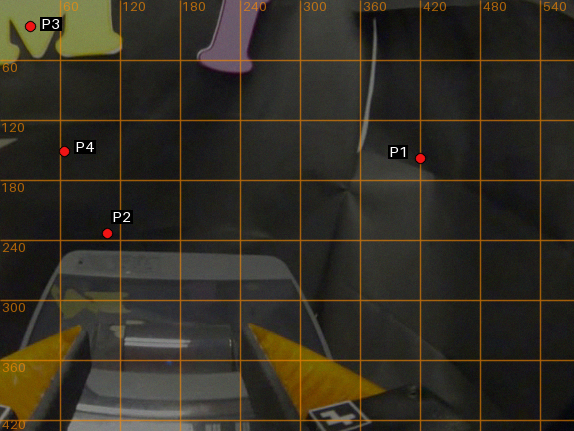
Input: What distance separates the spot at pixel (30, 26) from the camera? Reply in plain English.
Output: The camera is separated from the spot at pixel (30, 26) by 36.8 centimeters.
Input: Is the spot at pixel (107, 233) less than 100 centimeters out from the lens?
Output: Yes
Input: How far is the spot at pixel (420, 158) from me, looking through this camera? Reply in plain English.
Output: The spot at pixel (420, 158) appears at a camera distance of 65.6 centimeters.
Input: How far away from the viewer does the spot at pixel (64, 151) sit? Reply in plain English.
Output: The image puts the spot at pixel (64, 151) at a depth of 55.0 centimeters.
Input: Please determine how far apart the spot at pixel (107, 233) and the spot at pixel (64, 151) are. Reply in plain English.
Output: The distance of the spot at pixel (107, 233) from the spot at pixel (64, 151) is about 25.8 centimeters.
